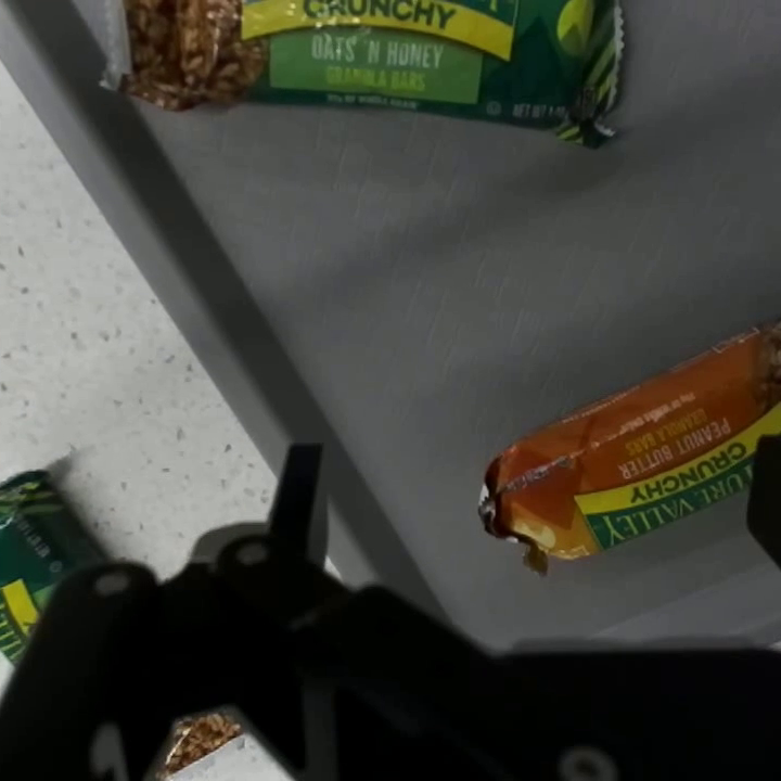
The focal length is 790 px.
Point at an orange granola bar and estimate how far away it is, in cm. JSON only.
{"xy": [653, 453], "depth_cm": 23.6}
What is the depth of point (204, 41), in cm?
19.6
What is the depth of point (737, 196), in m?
0.23
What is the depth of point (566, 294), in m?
0.24
